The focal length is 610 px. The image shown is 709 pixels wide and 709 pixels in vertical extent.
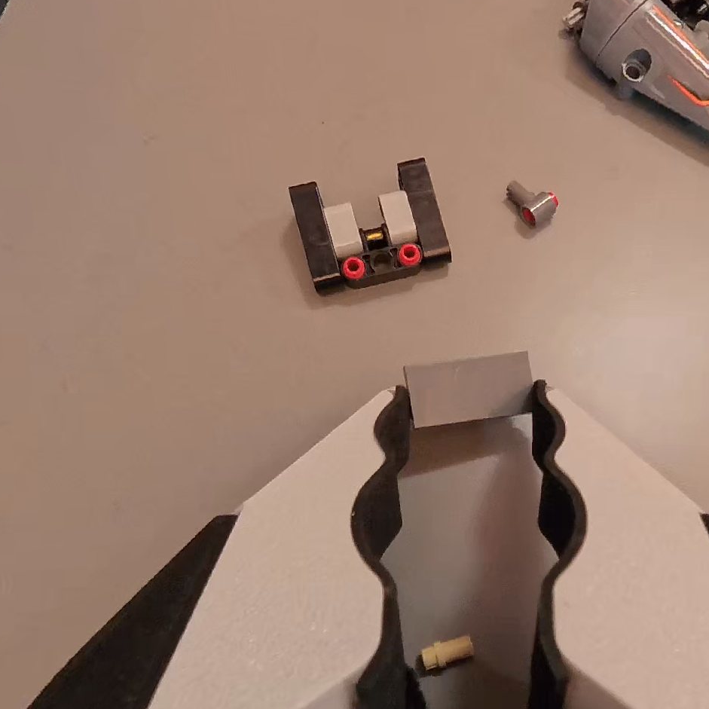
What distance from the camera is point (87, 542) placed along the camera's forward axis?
6.43 inches

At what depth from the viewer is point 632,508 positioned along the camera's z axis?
8.5cm

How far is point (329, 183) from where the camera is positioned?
0.205 meters

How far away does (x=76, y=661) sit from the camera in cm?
7.3

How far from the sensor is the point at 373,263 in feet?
0.587

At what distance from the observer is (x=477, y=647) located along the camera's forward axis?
0.135m

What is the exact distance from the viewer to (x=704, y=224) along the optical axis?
0.583 ft

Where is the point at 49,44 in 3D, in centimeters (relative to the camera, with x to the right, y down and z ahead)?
(-9.7, -9.9, 24.6)

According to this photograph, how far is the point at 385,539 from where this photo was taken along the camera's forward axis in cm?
10.3

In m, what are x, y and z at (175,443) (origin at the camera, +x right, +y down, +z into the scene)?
(-0.046, 0.025, 0.172)

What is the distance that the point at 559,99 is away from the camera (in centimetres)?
20.7
